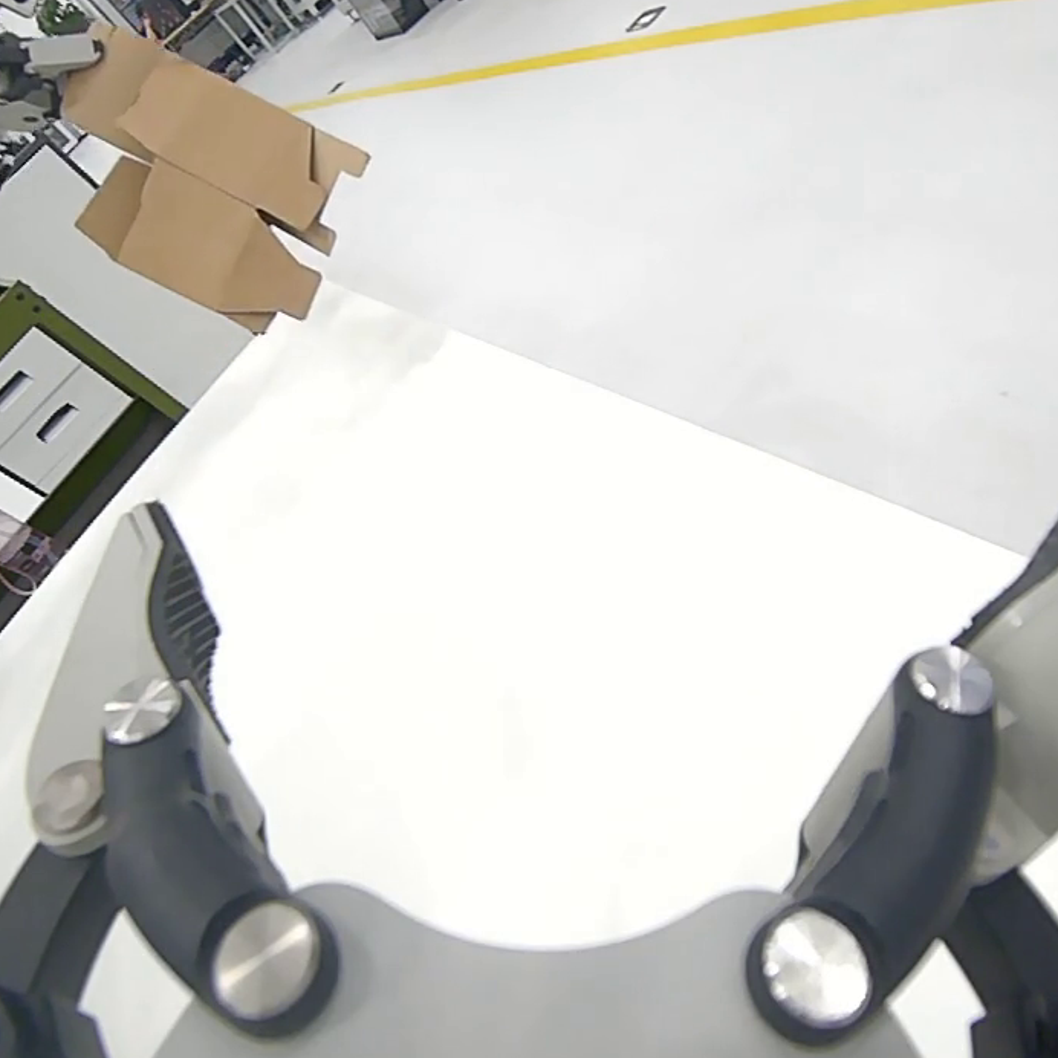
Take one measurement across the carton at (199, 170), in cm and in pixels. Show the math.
Real size ≈ 15.4 cm
Endpoints: (145, 275), (242, 88)
Apparent size = √((242 − 145)² + (275 − 88)²) = 211 px
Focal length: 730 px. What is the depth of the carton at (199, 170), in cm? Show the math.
Distance from the camera = focal length × real size ÷ apparent size = 730 × 15.4 ÷ 211 = 53.3 cm
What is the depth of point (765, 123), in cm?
170.8
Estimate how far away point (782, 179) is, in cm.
154.4
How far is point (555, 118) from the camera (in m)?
2.302
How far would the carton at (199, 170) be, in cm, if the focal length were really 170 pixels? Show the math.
Distance from the camera = focal length × real size ÷ apparent size = 170 × 15.4 ÷ 211 = 12.4 cm
